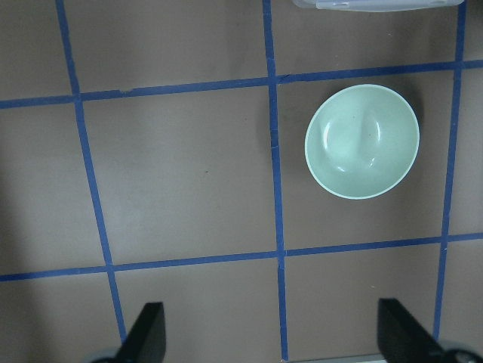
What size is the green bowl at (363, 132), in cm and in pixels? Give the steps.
Actual size ≈ 13.5 cm
Edge pixels: (309, 168), (414, 115)
Apparent size = √((414 - 309)² + (168 - 115)²) = 118 px
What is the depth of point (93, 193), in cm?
47.3
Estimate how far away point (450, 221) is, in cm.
50.0
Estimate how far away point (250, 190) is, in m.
0.48
